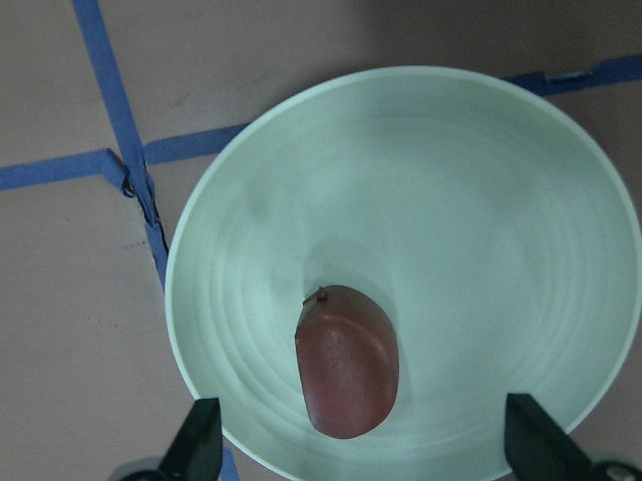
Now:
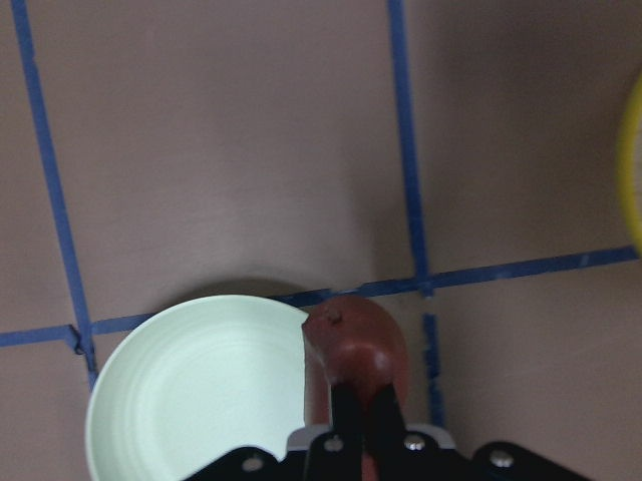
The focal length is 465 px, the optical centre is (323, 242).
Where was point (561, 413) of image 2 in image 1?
out of view
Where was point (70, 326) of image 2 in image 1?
[109, 151]
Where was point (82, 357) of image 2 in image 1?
[134, 201]
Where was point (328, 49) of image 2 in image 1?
out of view
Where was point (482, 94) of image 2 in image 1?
out of view
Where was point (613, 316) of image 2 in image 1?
out of view
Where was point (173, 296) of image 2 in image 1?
[278, 93]
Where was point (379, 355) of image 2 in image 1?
moved
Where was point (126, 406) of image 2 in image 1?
[214, 273]
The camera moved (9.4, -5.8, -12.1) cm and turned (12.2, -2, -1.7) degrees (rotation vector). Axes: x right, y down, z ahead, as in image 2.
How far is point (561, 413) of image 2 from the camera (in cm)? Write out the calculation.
In image 1: out of view, so can't triangulate
Depth by eye ≈ 32.5 cm
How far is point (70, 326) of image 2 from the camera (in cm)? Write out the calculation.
In image 1: (109, 151)
Lens distortion: small
Without the rotation = (109, 151) rotated by (-12.2, 2, 1.7) degrees = (134, 246)
Disparity in y = 246 - 326 = -80 px
Pixels from centre = 246 - 242 = 4 px
Depth = (focal length × move down - pixels from centre × move ahead) / disparity = (465 × (-5.8) - 4 × (-12.1)) / (-80) = (-2697 - (-48.4)) / (-80) = -2648.6 / (-80) = 33.1 cm
